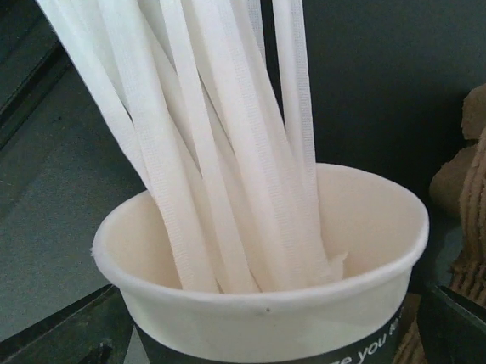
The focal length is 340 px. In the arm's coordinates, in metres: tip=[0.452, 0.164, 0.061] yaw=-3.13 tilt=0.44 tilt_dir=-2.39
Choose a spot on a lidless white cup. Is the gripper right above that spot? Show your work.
Lidless white cup: at (327, 336)
Spot straight below the gripper: (274, 303)
Error right in the picture ≈ -0.001 m
Error up in the picture ≈ 0.010 m, after correcting for the viewing angle (in raw pixels, the point is below the landing spot)
Picture right, in the arm's axes = (cos(yaw), sin(yaw)) = (cos(-3.13), sin(-3.13)) = (-1.000, -0.012)
Picture up, in the arm's axes = (-sin(yaw), cos(yaw)) = (0.012, -1.000)
Move = error right × picture right + error up × picture up = -0.001 × (-1.000, -0.012) + 0.010 × (0.012, -1.000) = (0.001, -0.010) m
Target = tip + move = (0.452, 0.164) + (0.001, -0.010) = (0.453, 0.154) m
Distance to move = √(0.001² + (-0.010)²) = 0.010 m
Lined up (within 0.02 m)? 0.010 < 0.02, so yes
